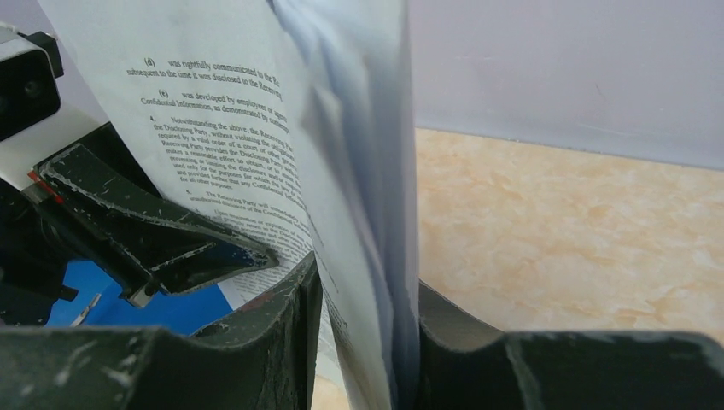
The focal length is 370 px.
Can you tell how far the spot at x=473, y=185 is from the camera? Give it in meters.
I'd say 0.409 m.
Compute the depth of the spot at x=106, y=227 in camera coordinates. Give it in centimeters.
The depth is 19.8 cm.
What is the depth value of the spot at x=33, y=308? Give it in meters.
About 0.256 m.
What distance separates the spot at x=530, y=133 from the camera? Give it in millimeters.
438 mm.
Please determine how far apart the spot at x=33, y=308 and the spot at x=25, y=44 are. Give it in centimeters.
My estimate is 18.1 cm.
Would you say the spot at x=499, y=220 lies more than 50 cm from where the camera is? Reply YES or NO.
NO.
